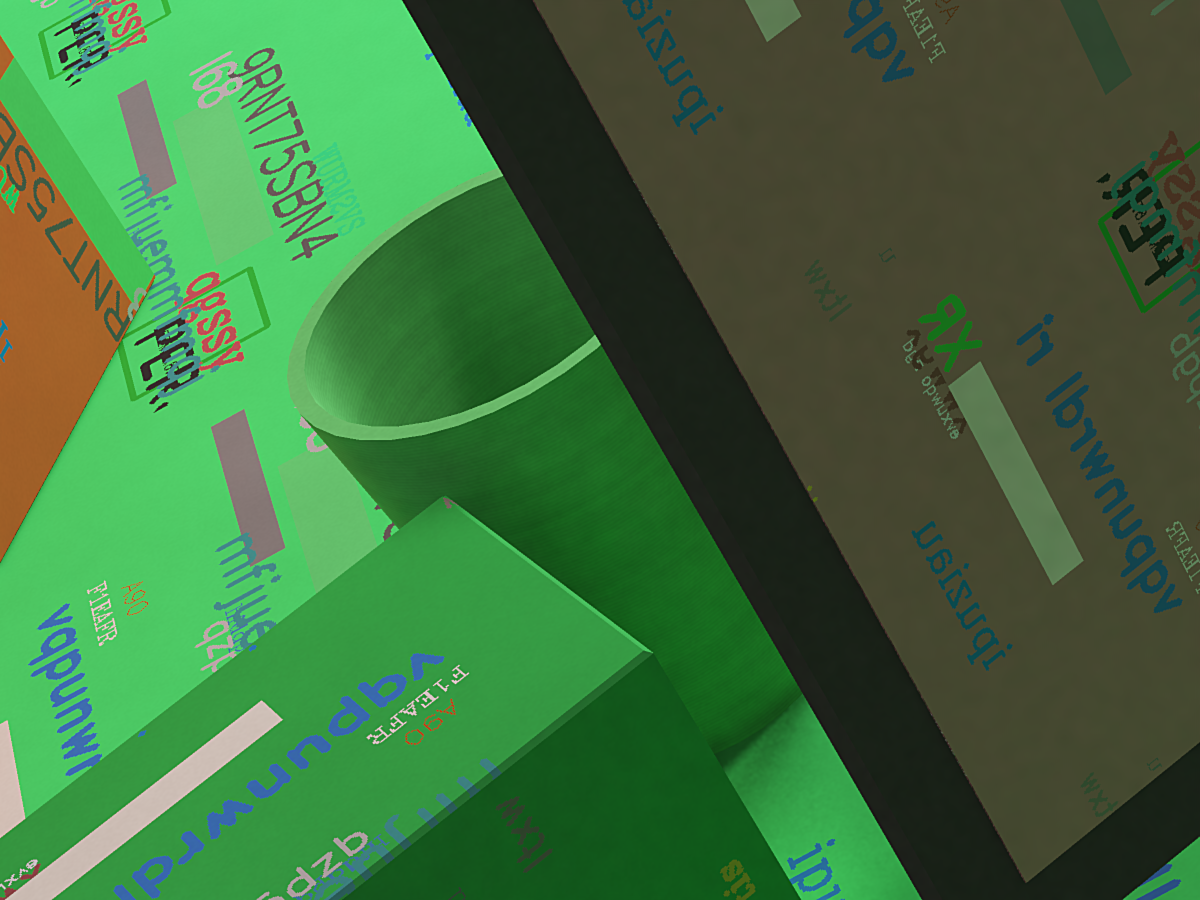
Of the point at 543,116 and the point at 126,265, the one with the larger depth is the point at 126,265.
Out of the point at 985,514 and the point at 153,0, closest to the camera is the point at 985,514.
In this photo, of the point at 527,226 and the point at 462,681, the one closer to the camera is the point at 462,681.
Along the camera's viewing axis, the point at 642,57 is 42.4 cm out.
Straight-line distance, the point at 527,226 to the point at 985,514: 25.0 cm.
